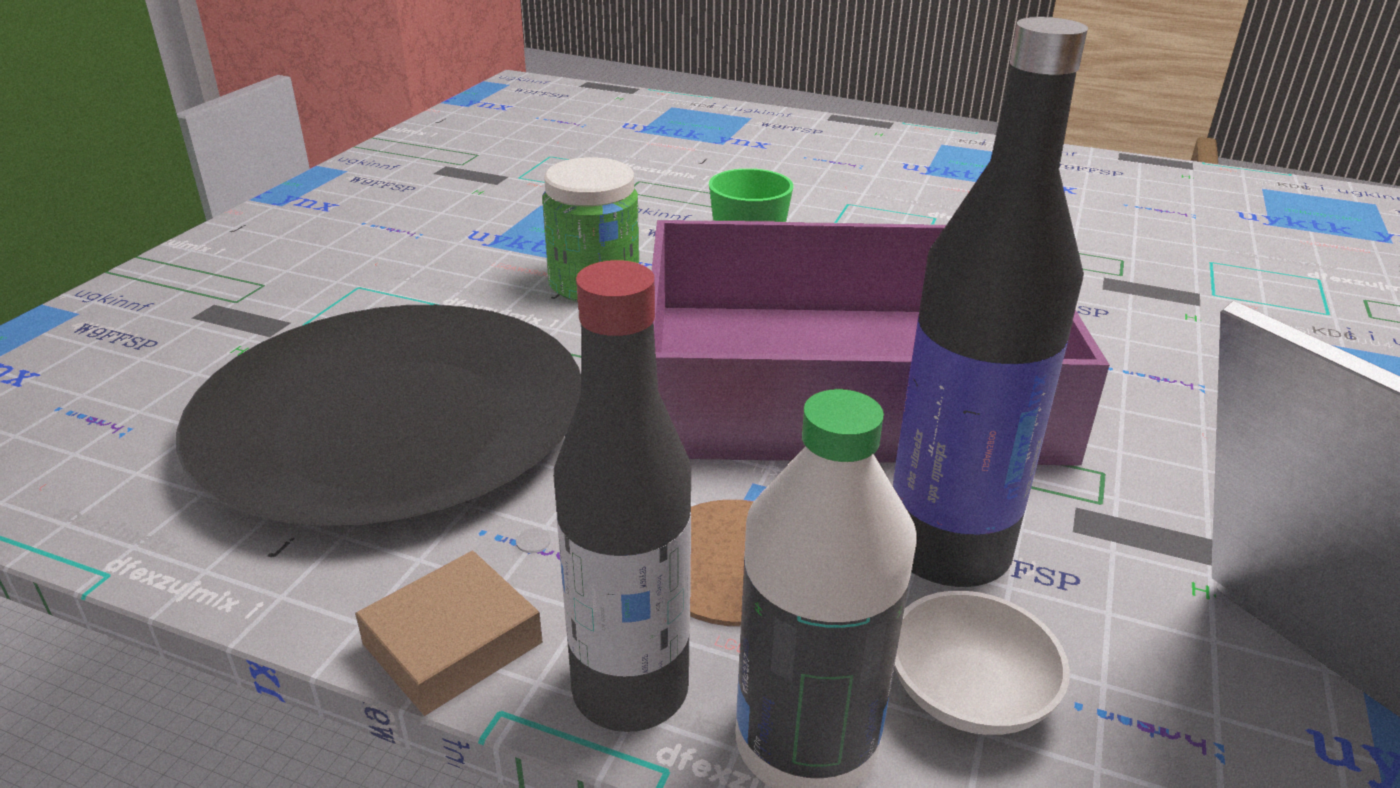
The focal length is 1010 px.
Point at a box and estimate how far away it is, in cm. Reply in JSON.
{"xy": [449, 630], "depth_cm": 51.0}
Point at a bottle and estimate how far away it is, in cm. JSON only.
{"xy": [623, 514], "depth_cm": 41.4}
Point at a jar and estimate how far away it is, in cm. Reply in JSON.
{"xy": [588, 218], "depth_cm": 80.3}
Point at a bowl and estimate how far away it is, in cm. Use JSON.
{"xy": [980, 662], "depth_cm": 52.4}
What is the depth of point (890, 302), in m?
0.836
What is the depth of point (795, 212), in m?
1.017
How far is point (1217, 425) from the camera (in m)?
0.478
